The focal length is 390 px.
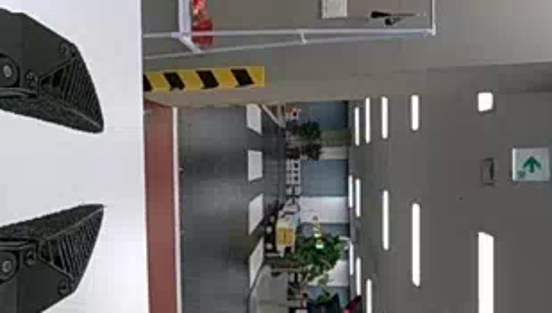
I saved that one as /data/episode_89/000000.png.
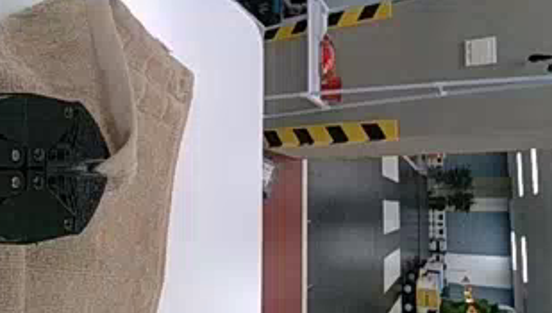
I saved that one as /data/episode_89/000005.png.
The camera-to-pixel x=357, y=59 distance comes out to 2.10 meters.
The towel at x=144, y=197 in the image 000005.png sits 0.33 meters from the camera.
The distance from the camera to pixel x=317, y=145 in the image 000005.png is 2.21 meters.
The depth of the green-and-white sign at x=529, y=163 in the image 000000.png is 2.79 meters.
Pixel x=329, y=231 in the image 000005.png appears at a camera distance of 3.68 meters.
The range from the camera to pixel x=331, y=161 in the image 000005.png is 3.83 meters.
